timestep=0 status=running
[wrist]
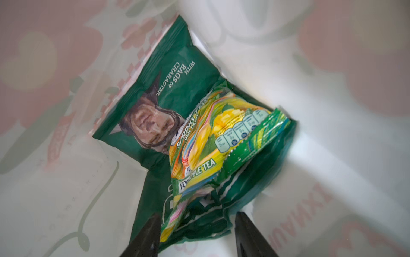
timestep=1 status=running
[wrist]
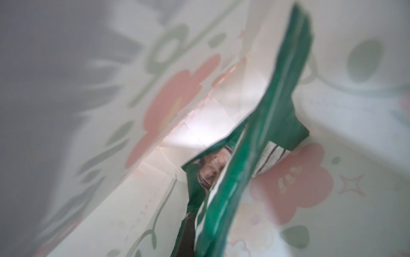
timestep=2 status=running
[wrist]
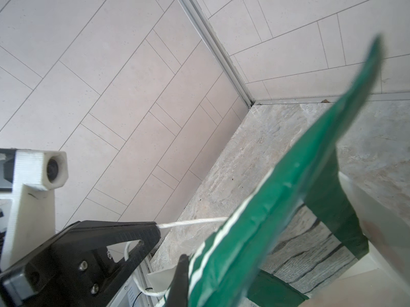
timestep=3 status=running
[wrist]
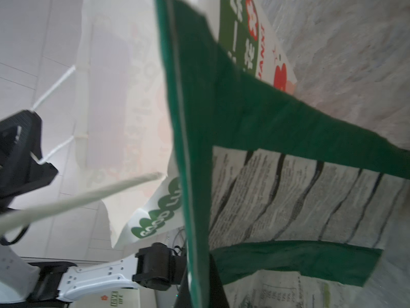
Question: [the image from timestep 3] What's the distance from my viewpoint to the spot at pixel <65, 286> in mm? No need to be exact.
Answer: 377

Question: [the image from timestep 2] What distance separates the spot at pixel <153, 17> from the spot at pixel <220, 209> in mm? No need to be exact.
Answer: 587

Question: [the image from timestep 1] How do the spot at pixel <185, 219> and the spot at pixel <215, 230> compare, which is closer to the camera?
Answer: spot at pixel <215, 230>

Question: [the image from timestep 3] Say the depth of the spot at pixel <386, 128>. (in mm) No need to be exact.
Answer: 191

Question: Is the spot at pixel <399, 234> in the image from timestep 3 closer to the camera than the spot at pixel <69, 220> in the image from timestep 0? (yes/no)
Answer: No

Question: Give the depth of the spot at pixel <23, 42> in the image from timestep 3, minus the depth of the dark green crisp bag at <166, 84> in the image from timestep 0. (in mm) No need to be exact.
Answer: 316

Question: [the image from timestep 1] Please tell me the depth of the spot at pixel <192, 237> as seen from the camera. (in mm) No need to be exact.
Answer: 70

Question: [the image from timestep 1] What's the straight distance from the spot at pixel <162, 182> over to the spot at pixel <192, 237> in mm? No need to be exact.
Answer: 165

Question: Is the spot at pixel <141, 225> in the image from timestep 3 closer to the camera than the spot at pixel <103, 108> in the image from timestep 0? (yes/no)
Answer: Yes

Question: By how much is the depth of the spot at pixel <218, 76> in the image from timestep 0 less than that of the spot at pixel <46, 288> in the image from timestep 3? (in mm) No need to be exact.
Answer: 164

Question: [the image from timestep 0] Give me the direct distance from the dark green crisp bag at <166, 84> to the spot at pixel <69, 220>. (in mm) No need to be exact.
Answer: 172

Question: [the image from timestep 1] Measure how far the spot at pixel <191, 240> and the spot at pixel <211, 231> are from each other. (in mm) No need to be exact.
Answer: 11

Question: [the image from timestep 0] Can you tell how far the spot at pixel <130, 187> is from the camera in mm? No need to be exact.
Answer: 210

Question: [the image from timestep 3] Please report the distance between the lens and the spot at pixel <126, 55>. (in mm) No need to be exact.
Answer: 191

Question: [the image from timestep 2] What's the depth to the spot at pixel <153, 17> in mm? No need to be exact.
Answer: 533

